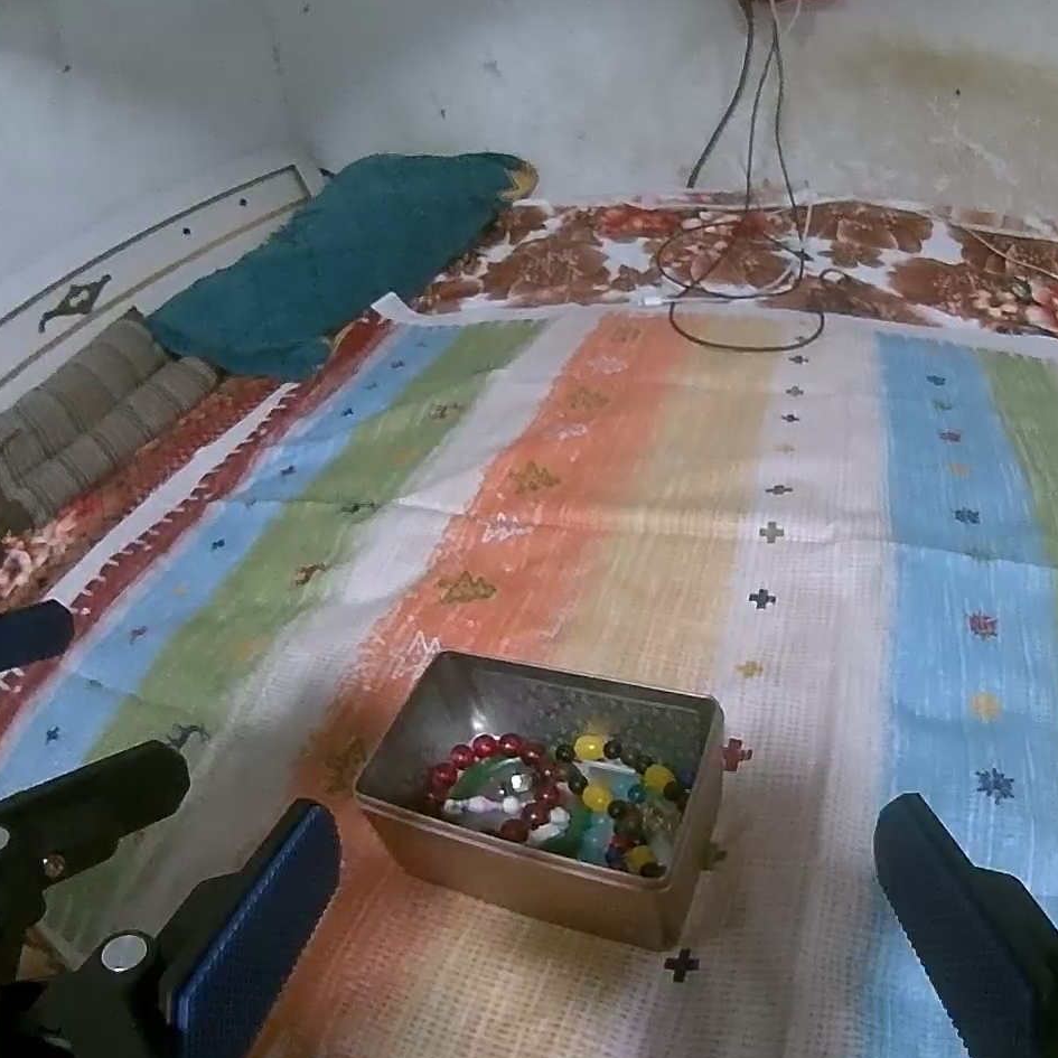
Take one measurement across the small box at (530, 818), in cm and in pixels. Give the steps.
Actual size ≈ 10.9 cm
Opposite edges: (506, 907), (571, 672)
Size in the image = √((571 − 506)² + (907 − 672)²) = 244 px
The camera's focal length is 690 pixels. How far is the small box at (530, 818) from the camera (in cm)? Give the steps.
Depth = focal length × actual size ÷ size in the image = 690 × 10.9 ÷ 244 = 30.8 cm
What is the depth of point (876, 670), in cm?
36.7
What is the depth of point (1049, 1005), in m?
0.060
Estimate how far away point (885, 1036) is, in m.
0.226
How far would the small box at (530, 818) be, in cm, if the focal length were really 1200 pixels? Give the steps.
Depth = focal length × actual size ÷ size in the image = 1200 × 10.9 ÷ 244 = 53.6 cm
